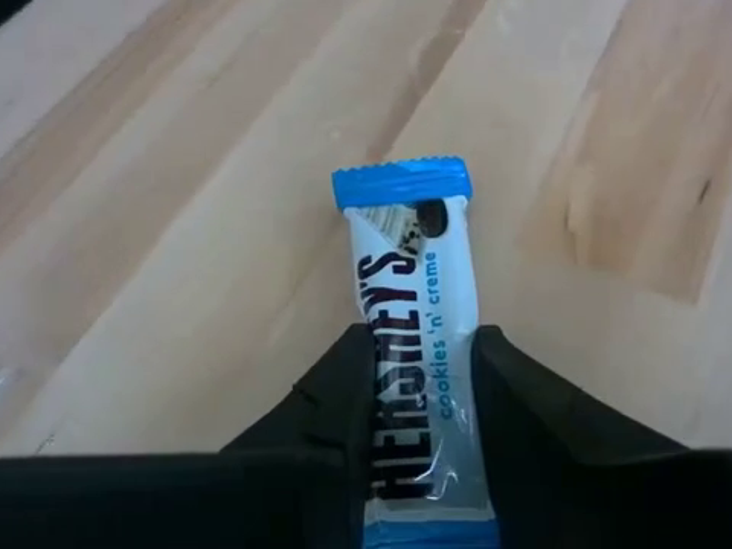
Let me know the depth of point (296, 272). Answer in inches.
Its depth is about 5.1 in.
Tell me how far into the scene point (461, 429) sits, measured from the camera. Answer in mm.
The camera is 89 mm from point (461, 429).
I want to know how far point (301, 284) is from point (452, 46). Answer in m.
Just about 0.097 m.
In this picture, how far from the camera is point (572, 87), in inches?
Approximately 5.7 in.
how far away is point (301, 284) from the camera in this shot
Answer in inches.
Approximately 5.0 in.
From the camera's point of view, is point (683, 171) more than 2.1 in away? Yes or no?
yes
